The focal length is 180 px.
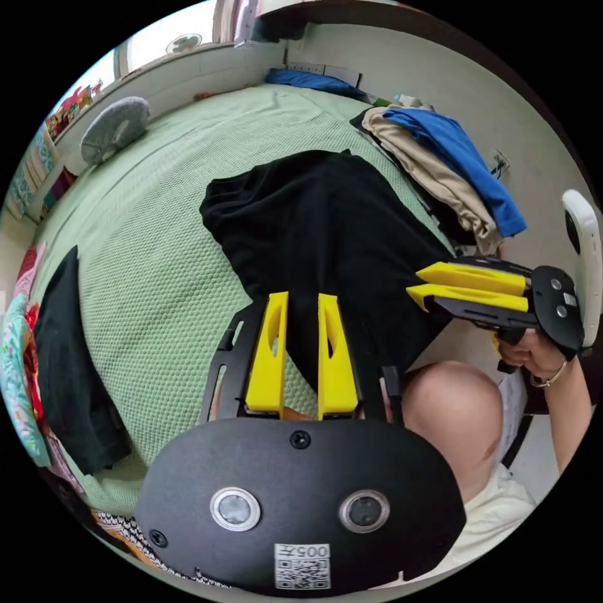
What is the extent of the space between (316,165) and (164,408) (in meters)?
0.41

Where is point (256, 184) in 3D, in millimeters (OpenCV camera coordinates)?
(-67, -174, 212)

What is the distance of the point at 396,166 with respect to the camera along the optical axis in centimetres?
30.7

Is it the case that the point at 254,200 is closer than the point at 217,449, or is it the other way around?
the point at 217,449

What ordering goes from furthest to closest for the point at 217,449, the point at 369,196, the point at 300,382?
1. the point at 369,196
2. the point at 300,382
3. the point at 217,449

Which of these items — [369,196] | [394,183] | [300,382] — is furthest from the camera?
[394,183]

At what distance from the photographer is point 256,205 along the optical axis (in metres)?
0.20

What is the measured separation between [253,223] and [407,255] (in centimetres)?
20.8

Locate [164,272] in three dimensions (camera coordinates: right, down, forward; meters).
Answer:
(-0.204, -0.050, 0.209)

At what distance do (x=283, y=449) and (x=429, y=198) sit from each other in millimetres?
418

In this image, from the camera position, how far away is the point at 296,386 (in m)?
0.19

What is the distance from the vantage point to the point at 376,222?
0.22m

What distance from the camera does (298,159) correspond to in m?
0.21

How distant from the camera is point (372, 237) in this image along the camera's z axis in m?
0.21

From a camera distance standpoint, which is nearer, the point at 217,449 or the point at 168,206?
the point at 217,449

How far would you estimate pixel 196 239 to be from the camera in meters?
0.23

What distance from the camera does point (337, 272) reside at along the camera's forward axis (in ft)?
0.67

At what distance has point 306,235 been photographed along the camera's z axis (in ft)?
0.68

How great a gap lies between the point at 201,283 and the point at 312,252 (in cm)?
15.1

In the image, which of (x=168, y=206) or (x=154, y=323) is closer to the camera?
(x=154, y=323)

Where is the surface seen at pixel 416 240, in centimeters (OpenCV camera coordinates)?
(16.3, -9.6, 21.5)

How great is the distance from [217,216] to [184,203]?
133 millimetres

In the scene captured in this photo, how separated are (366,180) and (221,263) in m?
0.25
